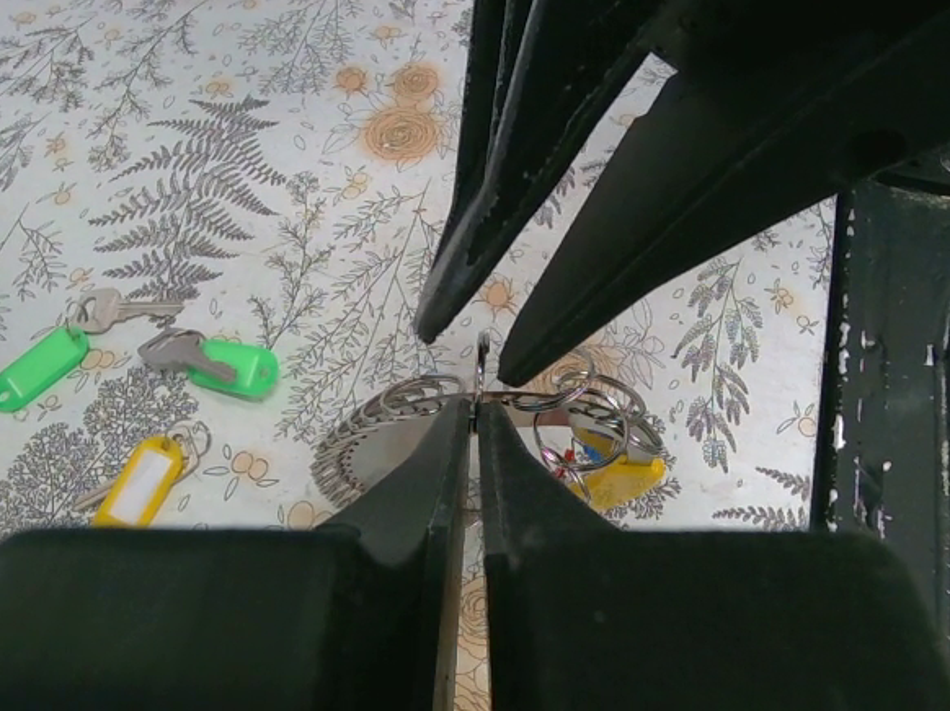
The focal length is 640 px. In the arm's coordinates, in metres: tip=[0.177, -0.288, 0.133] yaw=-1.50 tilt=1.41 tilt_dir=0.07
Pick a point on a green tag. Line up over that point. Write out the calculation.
Green tag: at (61, 351)
Going straight down, the gripper lands at: (486, 529)
Gap right in the picture ≈ -0.197 m
Gap up in the picture ≈ 0.081 m
Picture right, in the arm's axes = (cos(yaw), sin(yaw)) = (cos(-1.50), sin(-1.50)) = (0.071, -0.997)
Picture up, in the arm's axes = (-sin(yaw), cos(yaw)) = (0.997, 0.071)
Move = gap right * picture right + gap up * picture up = -0.197 * (0.071, -0.997) + 0.081 * (0.997, 0.071) = (0.067, 0.202) m
Goal = tip + move = (0.177, -0.288) + (0.067, 0.202) = (0.244, -0.086) m
Length of the move = sqrt(0.067^2 + 0.202^2) = 0.213 m
Lined up already (within 0.02 m)? 0.213 >= 0.02, so no
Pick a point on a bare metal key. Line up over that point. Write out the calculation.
Bare metal key: at (103, 307)
Going straight down, the gripper lands at: (486, 529)
Gap right in the picture ≈ -0.185 m
Gap up in the picture ≈ 0.105 m
Picture right, in the arm's axes = (cos(yaw), sin(yaw)) = (cos(-1.50), sin(-1.50)) = (0.071, -0.997)
Picture up, in the arm's axes = (-sin(yaw), cos(yaw)) = (0.997, 0.071)
Move = gap right * picture right + gap up * picture up = -0.185 * (0.071, -0.997) + 0.105 * (0.997, 0.071) = (0.092, 0.192) m
Goal = tip + move = (0.177, -0.288) + (0.092, 0.192) = (0.269, -0.096) m
Length of the move = sqrt(0.092^2 + 0.192^2) = 0.213 m
Lined up already (within 0.02 m)? 0.213 >= 0.02, so no
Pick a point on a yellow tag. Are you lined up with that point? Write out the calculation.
Yellow tag: at (150, 470)
Going straight down, the gripper lands at: (486, 529)
Gap right in the picture ≈ -0.139 m
Gap up in the picture ≈ 0.024 m
Picture right, in the arm's axes = (cos(yaw), sin(yaw)) = (cos(-1.50), sin(-1.50)) = (0.071, -0.997)
Picture up, in the arm's axes = (-sin(yaw), cos(yaw)) = (0.997, 0.071)
Move = gap right * picture right + gap up * picture up = -0.139 * (0.071, -0.997) + 0.024 * (0.997, 0.071) = (0.014, 0.140) m
Goal = tip + move = (0.177, -0.288) + (0.014, 0.140) = (0.191, -0.148) m
Length of the move = sqrt(0.014^2 + 0.140^2) = 0.141 m
Lined up (within 0.02 m)? 0.141 >= 0.02, so no
